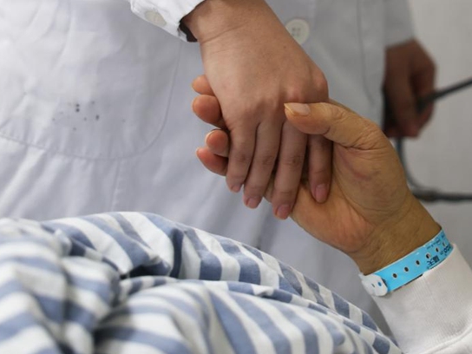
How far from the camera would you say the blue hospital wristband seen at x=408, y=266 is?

About 29.7 inches.

